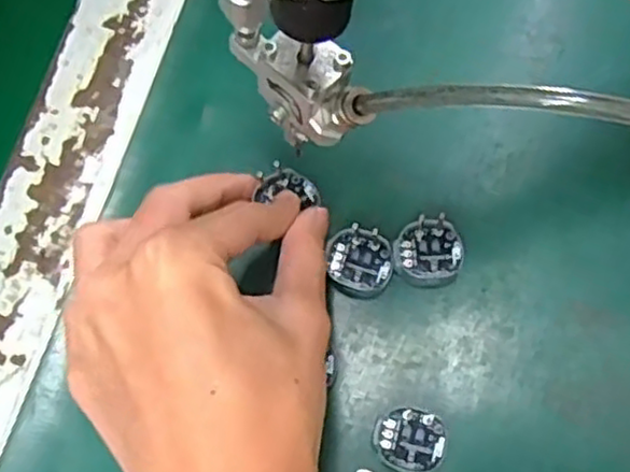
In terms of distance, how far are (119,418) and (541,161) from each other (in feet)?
0.669

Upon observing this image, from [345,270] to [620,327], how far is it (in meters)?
0.114

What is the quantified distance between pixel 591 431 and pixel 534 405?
0.024 metres

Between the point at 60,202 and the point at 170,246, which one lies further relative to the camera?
the point at 60,202

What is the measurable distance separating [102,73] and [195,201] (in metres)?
0.103

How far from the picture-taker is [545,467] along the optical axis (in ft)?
0.906

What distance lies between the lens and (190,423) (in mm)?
218

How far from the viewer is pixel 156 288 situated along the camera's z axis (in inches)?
8.91

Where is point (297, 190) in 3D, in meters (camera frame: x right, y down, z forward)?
(-0.007, -0.019, 0.313)

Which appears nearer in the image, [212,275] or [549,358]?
[212,275]

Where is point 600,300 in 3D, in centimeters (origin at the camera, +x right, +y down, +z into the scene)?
(11.7, 2.6, 29.3)

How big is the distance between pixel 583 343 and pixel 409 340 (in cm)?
7.0

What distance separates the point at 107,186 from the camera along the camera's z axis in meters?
0.331

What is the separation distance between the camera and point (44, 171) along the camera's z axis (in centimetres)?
33.7

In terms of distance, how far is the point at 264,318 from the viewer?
23.9 centimetres

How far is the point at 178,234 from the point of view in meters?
0.235

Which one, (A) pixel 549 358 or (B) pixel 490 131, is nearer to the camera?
(A) pixel 549 358

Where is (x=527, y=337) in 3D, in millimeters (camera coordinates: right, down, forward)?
(87, 41, 293)

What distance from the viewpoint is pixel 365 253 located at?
11.97 inches

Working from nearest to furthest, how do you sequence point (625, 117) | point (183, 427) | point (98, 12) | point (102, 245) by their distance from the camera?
point (625, 117) → point (183, 427) → point (102, 245) → point (98, 12)

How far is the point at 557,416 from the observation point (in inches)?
11.09

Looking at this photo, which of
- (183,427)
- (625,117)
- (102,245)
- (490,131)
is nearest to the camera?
(625,117)

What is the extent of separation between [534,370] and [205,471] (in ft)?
0.464
